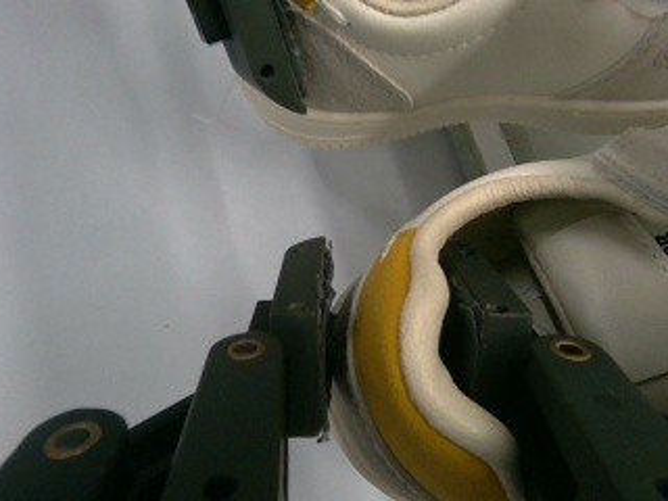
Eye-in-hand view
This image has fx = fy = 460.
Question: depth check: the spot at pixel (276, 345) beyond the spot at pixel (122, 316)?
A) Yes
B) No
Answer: B

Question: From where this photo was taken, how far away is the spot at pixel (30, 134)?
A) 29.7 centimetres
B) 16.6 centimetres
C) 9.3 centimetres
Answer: B

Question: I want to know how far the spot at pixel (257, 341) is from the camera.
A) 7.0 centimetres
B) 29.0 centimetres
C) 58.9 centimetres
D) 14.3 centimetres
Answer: A

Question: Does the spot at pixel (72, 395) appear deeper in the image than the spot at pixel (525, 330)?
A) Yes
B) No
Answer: A

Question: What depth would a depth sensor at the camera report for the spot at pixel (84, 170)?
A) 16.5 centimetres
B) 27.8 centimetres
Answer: A

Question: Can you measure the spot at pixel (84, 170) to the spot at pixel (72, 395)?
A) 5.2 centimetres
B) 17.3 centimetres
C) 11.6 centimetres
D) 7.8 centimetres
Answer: D

